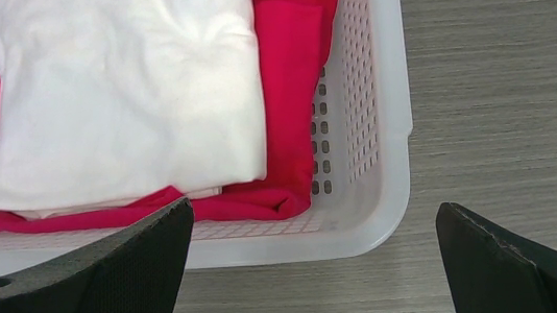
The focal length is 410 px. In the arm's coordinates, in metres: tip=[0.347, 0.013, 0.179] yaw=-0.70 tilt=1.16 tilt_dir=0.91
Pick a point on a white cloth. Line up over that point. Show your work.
White cloth: at (125, 40)
Going straight down, the gripper lands at: (330, 228)
Offset right in the image ≈ -0.143 m
Offset up in the image ≈ 0.134 m
Image right, in the arm's axes = (cos(yaw), sin(yaw)) = (cos(-0.70), sin(-0.70)) = (0.765, -0.644)
Image up, in the arm's axes = (-sin(yaw), cos(yaw)) = (0.644, 0.765)
Move = offset right × image right + offset up × image up = -0.143 × (0.765, -0.644) + 0.134 × (0.644, 0.765) = (-0.023, 0.195) m
New position = tip + move = (0.347, 0.013) + (-0.023, 0.195) = (0.324, 0.208) m
Distance to move = √((-0.023)² + 0.195²) = 0.196 m
Lined up to begin with (within 0.02 m)? 0.196 ≥ 0.02, so no
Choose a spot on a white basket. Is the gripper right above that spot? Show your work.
White basket: at (362, 121)
Going straight down, the gripper lands at: (330, 228)
Offset right in the image ≈ 0.018 m
Offset up in the image ≈ 0.070 m
Image right, in the arm's axes = (cos(yaw), sin(yaw)) = (cos(-0.70), sin(-0.70)) = (0.765, -0.644)
Image up, in the arm's axes = (-sin(yaw), cos(yaw)) = (0.644, 0.765)
Move = offset right × image right + offset up × image up = 0.018 × (0.765, -0.644) + 0.070 × (0.644, 0.765) = (0.059, 0.042) m
New position = tip + move = (0.347, 0.013) + (0.059, 0.042) = (0.406, 0.055) m
Distance to move = √(0.059² + 0.042²) = 0.072 m
Lined up (within 0.02 m)? 0.072 ≥ 0.02, so no
